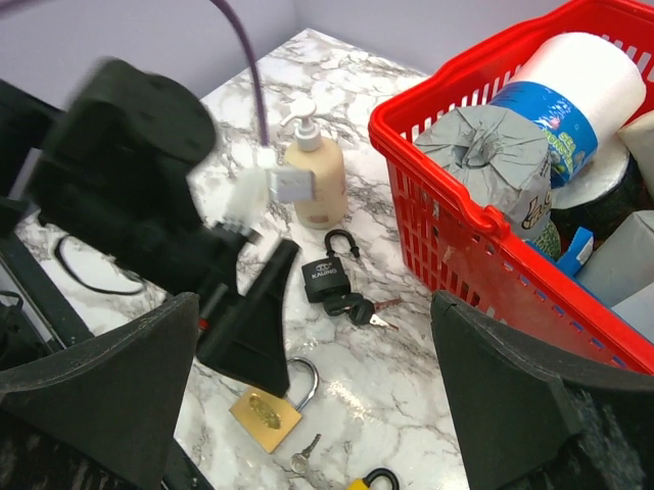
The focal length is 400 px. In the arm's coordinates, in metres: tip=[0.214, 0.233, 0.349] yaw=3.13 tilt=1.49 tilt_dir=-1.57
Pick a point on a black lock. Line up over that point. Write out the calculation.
Black lock: pixel (325, 278)
Spot straight below the gripper: (354, 449)
Gap right in the image ≈ -0.028 m
Gap up in the image ≈ 0.193 m
Image right, in the arm's axes = (cos(yaw), sin(yaw)) = (cos(3.13), sin(3.13)) = (-1.000, 0.012)
Image up, in the arm's axes = (-sin(yaw), cos(yaw)) = (-0.012, -1.000)
Move = gap right * image right + gap up * image up = -0.028 * (-1.000, 0.012) + 0.193 * (-0.012, -1.000) = (0.026, -0.193) m
New position = tip + move = (0.214, 0.233) + (0.026, -0.193) = (0.240, 0.040) m
Length of the move = sqrt(0.026^2 + (-0.193)^2) = 0.195 m
Lined up before the move (within 0.02 m)? 0.195 >= 0.02, so no
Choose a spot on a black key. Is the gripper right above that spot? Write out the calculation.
Black key: pixel (334, 305)
Spot straight below the gripper: (354, 449)
Gap right in the image ≈ -0.017 m
Gap up in the image ≈ 0.158 m
Image right, in the arm's axes = (cos(yaw), sin(yaw)) = (cos(3.13), sin(3.13)) = (-1.000, 0.012)
Image up, in the arm's axes = (-sin(yaw), cos(yaw)) = (-0.012, -1.000)
Move = gap right * image right + gap up * image up = -0.017 * (-1.000, 0.012) + 0.158 * (-0.012, -1.000) = (0.015, -0.158) m
New position = tip + move = (0.214, 0.233) + (0.015, -0.158) = (0.229, 0.075) m
Length of the move = sqrt(0.015^2 + (-0.158)^2) = 0.159 m
Lined up (within 0.02 m)? 0.159 >= 0.02, so no
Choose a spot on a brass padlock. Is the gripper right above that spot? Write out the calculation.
Brass padlock: pixel (267, 415)
Spot straight below the gripper: (354, 449)
Gap right in the image ≈ -0.092 m
Gap up in the image ≈ 0.033 m
Image right, in the arm's axes = (cos(yaw), sin(yaw)) = (cos(3.13), sin(3.13)) = (-1.000, 0.012)
Image up, in the arm's axes = (-sin(yaw), cos(yaw)) = (-0.012, -1.000)
Move = gap right * image right + gap up * image up = -0.092 * (-1.000, 0.012) + 0.033 * (-0.012, -1.000) = (0.092, -0.034) m
New position = tip + move = (0.214, 0.233) + (0.092, -0.034) = (0.306, 0.199) m
Length of the move = sqrt(0.092^2 + (-0.034)^2) = 0.098 m
Lined up (within 0.02 m)? 0.098 >= 0.02, so no
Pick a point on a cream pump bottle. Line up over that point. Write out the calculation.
Cream pump bottle: pixel (317, 153)
Spot straight below the gripper: (354, 449)
Gap right in the image ≈ -0.027 m
Gap up in the image ≈ 0.305 m
Image right, in the arm's axes = (cos(yaw), sin(yaw)) = (cos(3.13), sin(3.13)) = (-1.000, 0.012)
Image up, in the arm's axes = (-sin(yaw), cos(yaw)) = (-0.012, -1.000)
Move = gap right * image right + gap up * image up = -0.027 * (-1.000, 0.012) + 0.305 * (-0.012, -1.000) = (0.023, -0.305) m
New position = tip + move = (0.214, 0.233) + (0.023, -0.305) = (0.237, -0.072) m
Length of the move = sqrt(0.023^2 + (-0.305)^2) = 0.306 m
Lined up before the move (within 0.02 m)? 0.306 >= 0.02, so no
